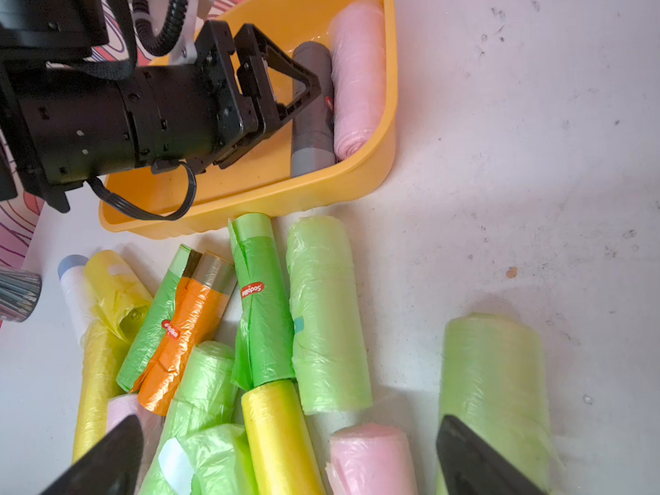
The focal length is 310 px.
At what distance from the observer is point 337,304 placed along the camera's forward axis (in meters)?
0.229

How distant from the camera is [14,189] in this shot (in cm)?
14.0

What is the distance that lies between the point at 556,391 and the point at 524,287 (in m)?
0.061

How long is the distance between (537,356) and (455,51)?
0.844 ft

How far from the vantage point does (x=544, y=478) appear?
169mm

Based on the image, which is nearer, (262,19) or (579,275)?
(579,275)

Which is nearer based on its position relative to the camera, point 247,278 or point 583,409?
point 583,409

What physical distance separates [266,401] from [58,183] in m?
0.190

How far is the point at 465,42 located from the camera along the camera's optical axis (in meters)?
0.310

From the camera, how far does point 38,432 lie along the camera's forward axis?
0.365 meters

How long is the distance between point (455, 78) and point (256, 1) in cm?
23.4

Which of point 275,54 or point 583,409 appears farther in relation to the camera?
point 275,54

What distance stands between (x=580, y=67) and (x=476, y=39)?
8.6cm

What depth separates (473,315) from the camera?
200 mm

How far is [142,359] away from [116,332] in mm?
55

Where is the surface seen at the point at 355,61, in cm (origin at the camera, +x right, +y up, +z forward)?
(2.0, 15.7, 29.1)

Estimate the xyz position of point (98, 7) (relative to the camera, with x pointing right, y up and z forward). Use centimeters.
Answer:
(-12.1, 11.7, 14.9)

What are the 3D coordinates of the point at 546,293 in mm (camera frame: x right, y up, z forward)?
(138, -29, 222)

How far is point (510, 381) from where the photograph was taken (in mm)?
180

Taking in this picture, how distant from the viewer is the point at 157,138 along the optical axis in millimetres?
186

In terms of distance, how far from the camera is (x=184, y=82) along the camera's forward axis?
0.649 feet

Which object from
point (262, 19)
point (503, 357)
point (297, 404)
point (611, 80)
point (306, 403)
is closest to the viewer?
point (503, 357)

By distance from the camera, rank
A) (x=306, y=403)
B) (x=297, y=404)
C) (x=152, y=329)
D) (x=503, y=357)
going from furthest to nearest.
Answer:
1. (x=152, y=329)
2. (x=297, y=404)
3. (x=306, y=403)
4. (x=503, y=357)
